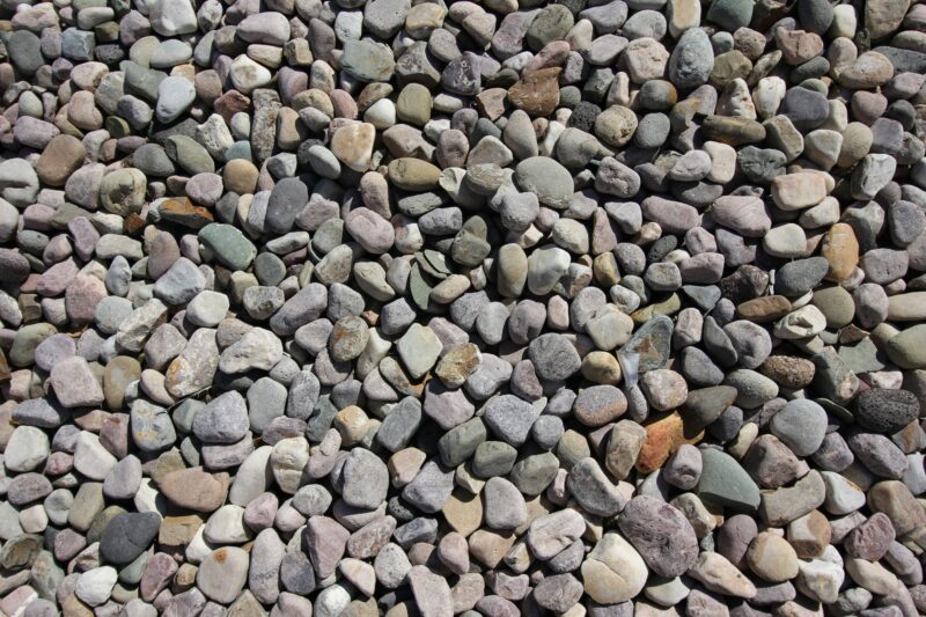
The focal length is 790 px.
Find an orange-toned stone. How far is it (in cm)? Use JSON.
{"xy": [664, 441], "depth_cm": 45.5}
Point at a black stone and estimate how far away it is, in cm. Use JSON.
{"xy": [886, 410], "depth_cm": 45.1}
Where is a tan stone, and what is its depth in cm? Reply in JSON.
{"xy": [196, 489], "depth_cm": 46.4}
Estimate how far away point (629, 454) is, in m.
0.445
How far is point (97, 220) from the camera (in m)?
0.536
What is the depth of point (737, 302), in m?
0.478
